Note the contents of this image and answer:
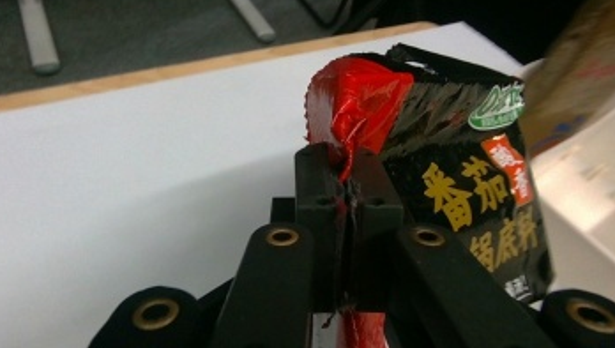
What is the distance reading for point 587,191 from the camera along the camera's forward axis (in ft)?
0.974

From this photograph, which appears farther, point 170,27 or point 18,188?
point 170,27

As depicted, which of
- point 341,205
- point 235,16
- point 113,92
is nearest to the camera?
point 341,205

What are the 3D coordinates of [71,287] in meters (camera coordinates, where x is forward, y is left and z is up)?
(0.184, 0.115, -0.055)

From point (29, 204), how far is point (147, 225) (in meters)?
0.065

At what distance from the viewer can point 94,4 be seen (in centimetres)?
140.3

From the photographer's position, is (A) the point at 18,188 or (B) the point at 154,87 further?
(B) the point at 154,87

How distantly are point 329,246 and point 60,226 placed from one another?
0.182 meters

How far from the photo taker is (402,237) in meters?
0.073

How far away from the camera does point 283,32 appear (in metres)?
1.560

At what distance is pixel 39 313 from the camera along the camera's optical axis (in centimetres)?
17.4

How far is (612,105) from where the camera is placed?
0.941ft

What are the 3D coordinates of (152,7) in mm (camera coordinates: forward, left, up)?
(1470, 607, 654)

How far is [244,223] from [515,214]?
14.1cm

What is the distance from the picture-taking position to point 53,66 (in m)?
1.128

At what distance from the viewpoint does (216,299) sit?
2.62 inches

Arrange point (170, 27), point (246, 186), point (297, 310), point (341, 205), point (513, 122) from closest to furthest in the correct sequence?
point (297, 310) < point (341, 205) < point (513, 122) < point (246, 186) < point (170, 27)

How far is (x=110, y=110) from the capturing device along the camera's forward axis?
258 millimetres

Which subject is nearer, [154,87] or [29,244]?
[29,244]

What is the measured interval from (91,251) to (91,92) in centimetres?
12.8

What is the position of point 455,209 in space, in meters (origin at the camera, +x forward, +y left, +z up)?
(0.125, -0.048, -0.011)

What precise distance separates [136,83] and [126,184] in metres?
0.096

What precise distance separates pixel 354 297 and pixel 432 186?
0.058 m
